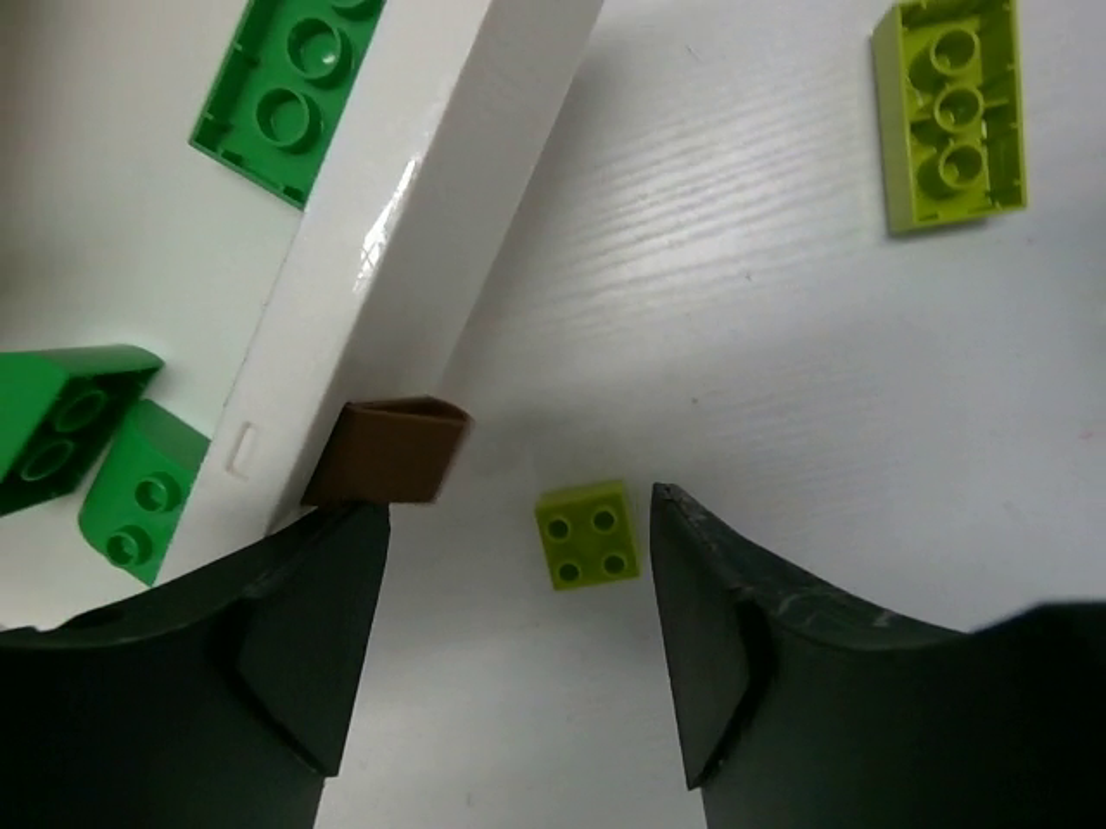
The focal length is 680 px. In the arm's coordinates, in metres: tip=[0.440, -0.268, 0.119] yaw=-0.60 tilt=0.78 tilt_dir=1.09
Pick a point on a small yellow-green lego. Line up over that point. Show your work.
Small yellow-green lego: at (584, 536)
Where the gripper would land: (560, 437)
Error right in the image ≈ 0.011 m
Error up in the image ≈ -0.032 m
Image right, in the arm's axes = (cos(yaw), sin(yaw)) = (cos(-0.60), sin(-0.60)) = (0.825, -0.565)
Image up, in the arm's axes = (-sin(yaw), cos(yaw)) = (0.565, 0.825)
Move = error right × image right + error up × image up = 0.011 × (0.825, -0.565) + (-0.032) × (0.565, 0.825) = (-0.009, -0.033) m
Target = tip + move = (0.440, -0.268) + (-0.009, -0.033) = (0.431, -0.301) m
Distance to move = √((-0.009)² + (-0.033)²) = 0.034 m
Lined up to begin with (within 0.02 m)? 0.034 ≥ 0.02, so no
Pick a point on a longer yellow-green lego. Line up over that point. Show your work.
Longer yellow-green lego: at (951, 113)
Where the gripper would land: (560, 437)
Error right in the image ≈ 0.119 m
Error up in the image ≈ 0.102 m
Image right, in the arm's axes = (cos(yaw), sin(yaw)) = (cos(-0.60), sin(-0.60)) = (0.825, -0.565)
Image up, in the arm's axes = (-sin(yaw), cos(yaw)) = (0.565, 0.825)
Move = error right × image right + error up × image up = 0.119 × (0.825, -0.565) + 0.102 × (0.565, 0.825) = (0.156, 0.017) m
Target = tip + move = (0.440, -0.268) + (0.156, 0.017) = (0.596, -0.251) m
Distance to move = √(0.156² + 0.017²) = 0.157 m
Lined up to begin with (within 0.02 m)? 0.157 ≥ 0.02, so no
